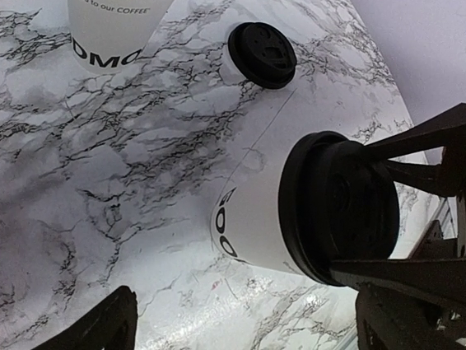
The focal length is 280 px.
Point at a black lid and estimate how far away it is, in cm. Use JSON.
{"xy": [263, 53], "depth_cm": 28.6}
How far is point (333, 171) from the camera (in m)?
0.130
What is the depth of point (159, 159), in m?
0.215
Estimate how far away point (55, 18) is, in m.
0.191
